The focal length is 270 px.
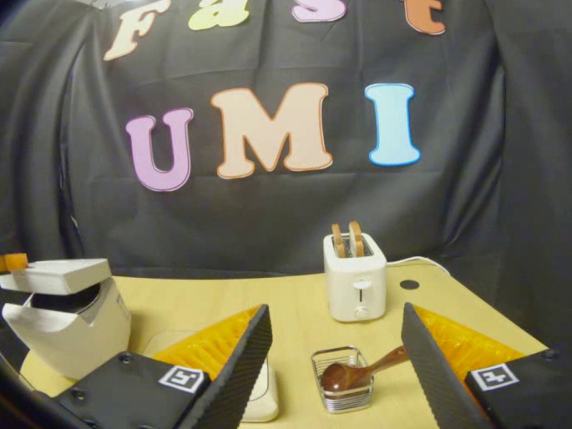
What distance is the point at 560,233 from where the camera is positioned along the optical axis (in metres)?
0.510

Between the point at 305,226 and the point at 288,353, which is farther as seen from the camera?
the point at 305,226

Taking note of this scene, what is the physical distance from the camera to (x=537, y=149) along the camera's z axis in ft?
1.913

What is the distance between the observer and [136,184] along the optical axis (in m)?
0.821

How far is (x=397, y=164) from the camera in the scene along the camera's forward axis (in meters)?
0.781

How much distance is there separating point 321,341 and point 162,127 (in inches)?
31.90

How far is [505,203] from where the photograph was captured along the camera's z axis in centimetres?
74.9

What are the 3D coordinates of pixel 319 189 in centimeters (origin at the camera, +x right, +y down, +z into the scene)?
(10.3, -8.6, 82.4)

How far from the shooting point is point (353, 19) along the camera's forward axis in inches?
27.78

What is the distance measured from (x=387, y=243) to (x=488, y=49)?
0.984m

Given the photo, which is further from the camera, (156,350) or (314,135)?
(314,135)

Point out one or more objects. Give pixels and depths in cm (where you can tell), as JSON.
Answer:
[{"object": "wire chopstick holder", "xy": [344, 389]}, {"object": "white toaster", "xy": [355, 287], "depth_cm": 50.4}, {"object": "white rice cooker", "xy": [77, 333]}]

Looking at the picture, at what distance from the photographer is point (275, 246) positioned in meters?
0.872

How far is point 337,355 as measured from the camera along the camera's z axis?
0.440 metres

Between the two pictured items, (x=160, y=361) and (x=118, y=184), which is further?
(x=118, y=184)

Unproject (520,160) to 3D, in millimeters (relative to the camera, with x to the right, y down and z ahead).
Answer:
(822, -214, 663)

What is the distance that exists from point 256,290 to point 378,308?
34.2cm

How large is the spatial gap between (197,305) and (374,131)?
0.777 metres
